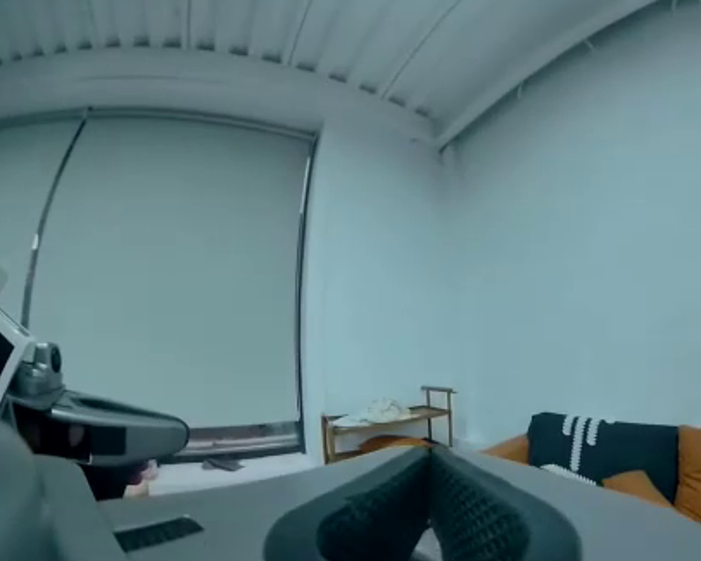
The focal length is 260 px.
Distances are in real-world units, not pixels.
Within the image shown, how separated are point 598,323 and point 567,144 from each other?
1.267 m

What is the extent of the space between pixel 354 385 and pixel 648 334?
70.34 inches

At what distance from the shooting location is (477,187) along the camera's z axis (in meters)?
2.097

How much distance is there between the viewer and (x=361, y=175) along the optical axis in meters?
2.151

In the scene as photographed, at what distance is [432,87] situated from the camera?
6.899 feet

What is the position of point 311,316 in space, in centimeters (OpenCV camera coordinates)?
(-25.9, 23.4, 175.1)

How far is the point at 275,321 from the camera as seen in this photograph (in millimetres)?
1964

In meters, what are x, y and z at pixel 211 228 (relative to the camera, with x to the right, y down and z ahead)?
(-1.043, -0.394, 1.968)

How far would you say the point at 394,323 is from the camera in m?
1.928

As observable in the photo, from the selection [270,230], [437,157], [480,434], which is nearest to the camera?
[480,434]

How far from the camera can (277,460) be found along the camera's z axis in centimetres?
164.4

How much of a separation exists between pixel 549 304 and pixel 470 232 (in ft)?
3.243

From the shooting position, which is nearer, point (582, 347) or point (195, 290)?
point (582, 347)

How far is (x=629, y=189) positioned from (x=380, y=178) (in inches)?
71.77

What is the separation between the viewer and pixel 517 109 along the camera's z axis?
1789 mm

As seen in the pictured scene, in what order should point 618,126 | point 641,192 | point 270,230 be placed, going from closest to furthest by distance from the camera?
point 641,192 → point 618,126 → point 270,230

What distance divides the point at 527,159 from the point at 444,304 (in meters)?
1.369

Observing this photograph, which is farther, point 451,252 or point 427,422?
point 451,252

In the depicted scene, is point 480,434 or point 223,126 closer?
point 480,434

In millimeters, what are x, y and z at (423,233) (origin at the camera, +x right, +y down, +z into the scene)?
(624, -420, 2228)

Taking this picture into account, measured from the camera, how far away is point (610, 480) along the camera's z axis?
0.576 m

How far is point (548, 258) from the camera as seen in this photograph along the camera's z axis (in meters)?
1.363

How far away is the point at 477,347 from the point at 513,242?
856 mm
